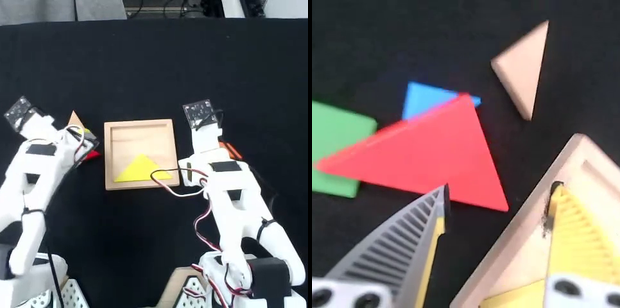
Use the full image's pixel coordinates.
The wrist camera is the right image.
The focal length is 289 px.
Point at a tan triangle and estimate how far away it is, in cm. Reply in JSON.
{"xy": [524, 68], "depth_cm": 14.3}
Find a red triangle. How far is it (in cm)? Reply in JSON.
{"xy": [425, 155], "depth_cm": 12.7}
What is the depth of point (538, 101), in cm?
15.3
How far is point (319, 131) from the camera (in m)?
0.12
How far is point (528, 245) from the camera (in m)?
0.16
